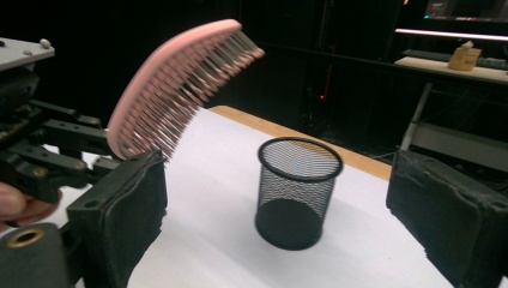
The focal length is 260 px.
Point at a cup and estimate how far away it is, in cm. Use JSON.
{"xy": [302, 165], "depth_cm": 30.5}
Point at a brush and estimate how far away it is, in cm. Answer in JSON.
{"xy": [182, 75], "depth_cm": 14.5}
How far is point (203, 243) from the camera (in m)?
0.289
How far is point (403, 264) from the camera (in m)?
0.281
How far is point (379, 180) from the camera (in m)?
0.424
